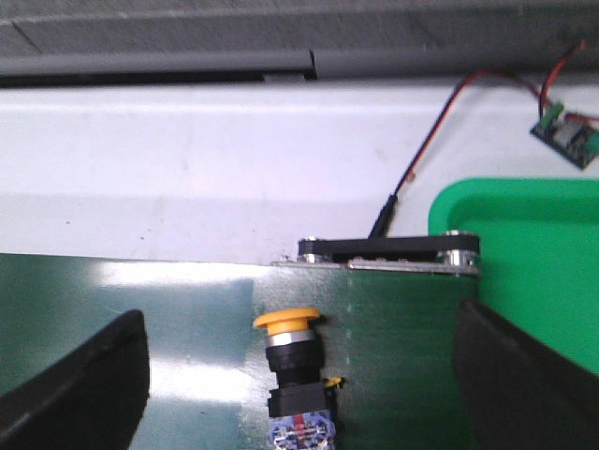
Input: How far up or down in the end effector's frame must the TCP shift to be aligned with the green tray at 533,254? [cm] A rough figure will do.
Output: down 7 cm
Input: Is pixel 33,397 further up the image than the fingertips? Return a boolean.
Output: false
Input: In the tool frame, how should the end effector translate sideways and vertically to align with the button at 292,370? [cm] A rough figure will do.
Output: left 1 cm, down 10 cm
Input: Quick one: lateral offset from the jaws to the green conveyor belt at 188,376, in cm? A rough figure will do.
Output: left 7 cm
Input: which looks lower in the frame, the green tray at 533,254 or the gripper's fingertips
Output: the gripper's fingertips
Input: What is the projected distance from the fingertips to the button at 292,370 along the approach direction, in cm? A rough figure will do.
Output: 11 cm
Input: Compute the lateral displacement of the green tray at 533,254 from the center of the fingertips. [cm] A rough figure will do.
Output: right 17 cm
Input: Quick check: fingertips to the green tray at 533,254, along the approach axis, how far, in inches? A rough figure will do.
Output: 8 in
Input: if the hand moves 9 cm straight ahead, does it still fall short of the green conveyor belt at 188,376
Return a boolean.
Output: true
